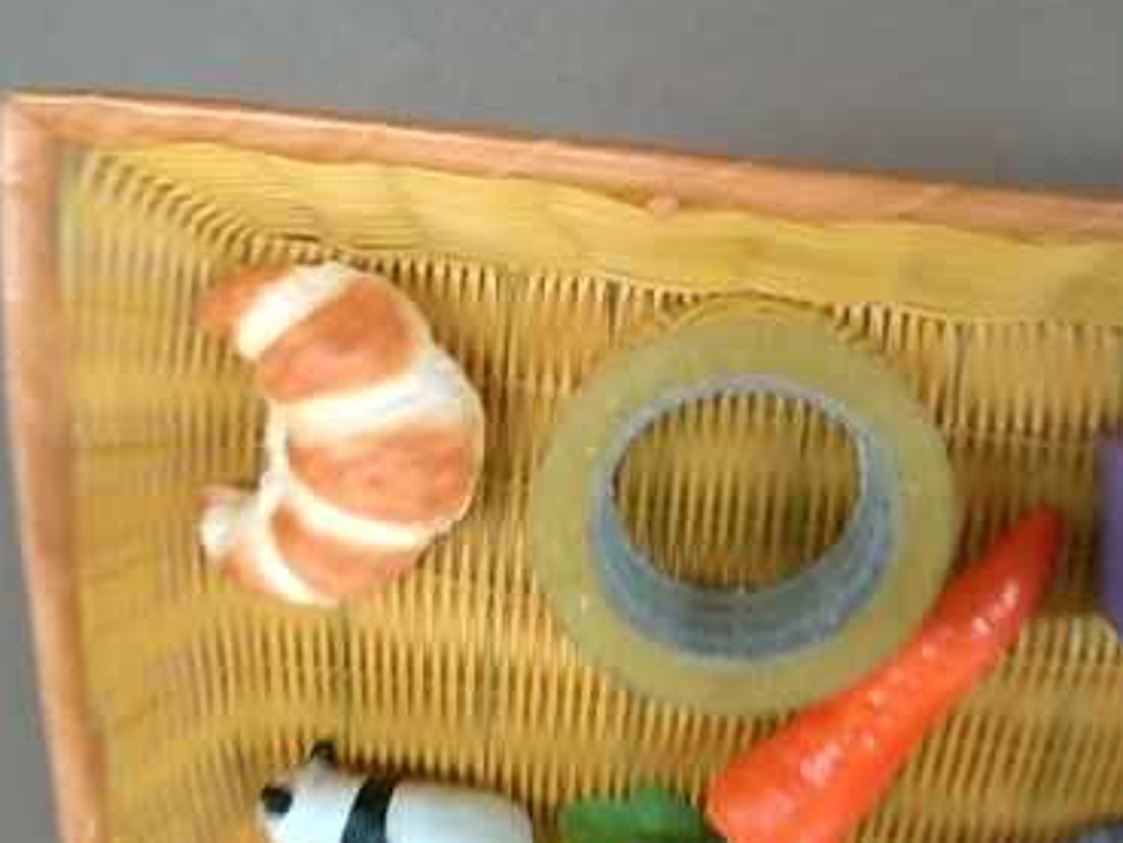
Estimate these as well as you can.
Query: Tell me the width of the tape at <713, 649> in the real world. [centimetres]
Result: About 11.1 centimetres.
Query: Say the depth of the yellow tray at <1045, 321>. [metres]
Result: About 0.337 metres.
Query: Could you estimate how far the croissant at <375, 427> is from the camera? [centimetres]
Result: About 30.7 centimetres.
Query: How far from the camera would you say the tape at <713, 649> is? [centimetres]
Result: About 33.2 centimetres.
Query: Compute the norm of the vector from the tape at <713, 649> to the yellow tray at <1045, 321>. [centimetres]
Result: About 13.4 centimetres.
